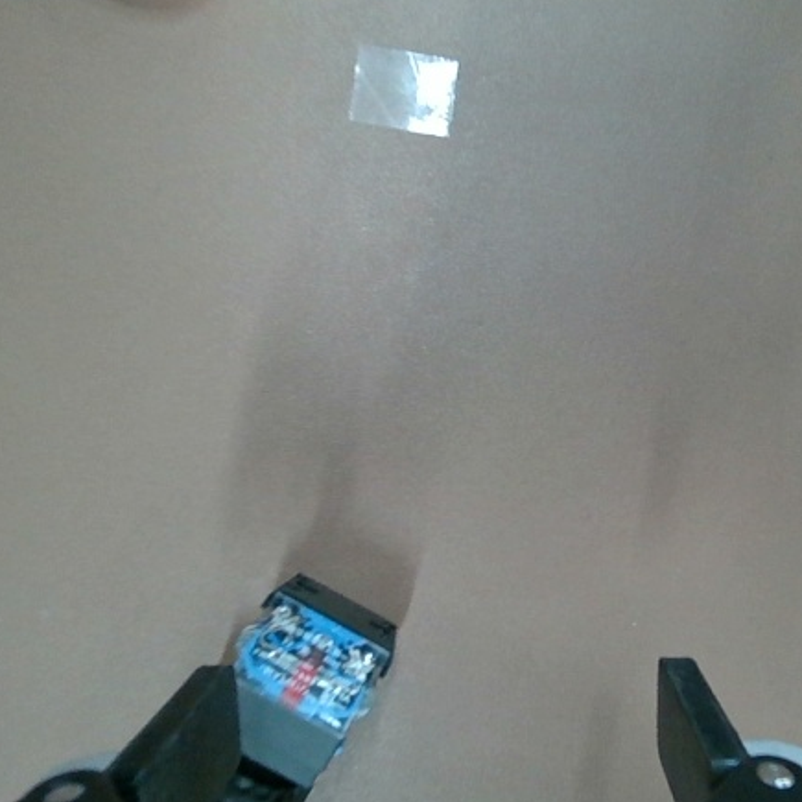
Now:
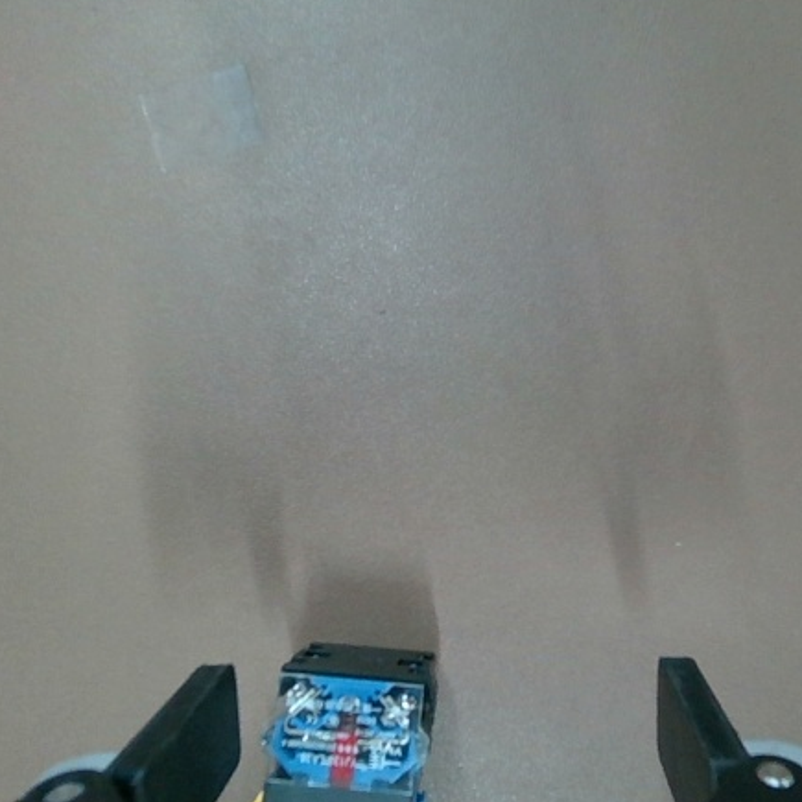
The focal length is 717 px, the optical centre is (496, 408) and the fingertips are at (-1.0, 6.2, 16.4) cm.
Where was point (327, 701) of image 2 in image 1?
[306, 632]
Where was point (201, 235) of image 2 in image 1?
[358, 188]
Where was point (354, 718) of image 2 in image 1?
[323, 656]
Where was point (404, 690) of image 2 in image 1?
[372, 650]
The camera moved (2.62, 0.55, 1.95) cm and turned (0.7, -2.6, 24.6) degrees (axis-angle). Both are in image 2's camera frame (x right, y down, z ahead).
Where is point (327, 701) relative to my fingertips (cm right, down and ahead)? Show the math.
Same point in image 1: (306, 632)
Lens distortion: small
With the camera's turn undone = (306, 632) rotated by (-0.7, 2.6, -24.6) degrees = (450, 691)
Parallax in x = 450 − 327 = 123 px
Pixels from centre = 450 − 496 = -46 px
Depth = (focal length × move right − pixels from centre × move ahead) ÷ parallax = (717 × 2.62 − (-46) × 1.95) ÷ 123 = (1878.54 − (-89.7)) ÷ 123 = 1968.24 ÷ 123 = 16.0 cm
Right of the camera = (x − centre x) × depth ÷ focal length = (327 − 496) × 16.0 ÷ 717 = -3.8 cm
Down from the camera = (y − centre y) × depth ÷ focal length = (701 − 408) × 16.0 ÷ 717 = 6.5 cm
From the fingertips = (right, down, depth) − fingertips = (-3.8, 6.5, 16.0) − (-1.0, 6.2, 16.4) = (-2.8, 0.3, -0.4) cm
Would the fingertips close on that exact spot? maybe
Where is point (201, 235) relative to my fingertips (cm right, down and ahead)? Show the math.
Same point in image 1: (358, 188)
Lens distortion: small
With the camera's turn undone = (358, 188) rotated by (-0.7, 2.6, -24.6) degrees = (315, 269)
Parallax in x = 315 − 201 = 114 px
Pixels from centre = 315 − 496 = -181 px
Depth = (focal length × move right − pixels from centre × move ahead) ÷ parallax = (717 × 2.62 − (-181) × 1.95) ÷ 114 = (1878.54 − (-352.95)) ÷ 114 = 2231.49 ÷ 114 = 19.6 cm
Right of the camera = (x − centre x) × depth ÷ focal length = (201 − 496) × 19.6 ÷ 717 = -8.1 cm
Down from the camera = (y − centre y) × depth ÷ focal length = (235 − 408) × 19.6 ÷ 717 = -4.7 cm
From the fingertips = (right, down, depth) − fingertips = (-8.1, -4.7, 19.6) − (-1.0, 6.2, 16.4) = (-7.1, -10.9, 3.2) cm
Would the fingertips close on that exact spot? no
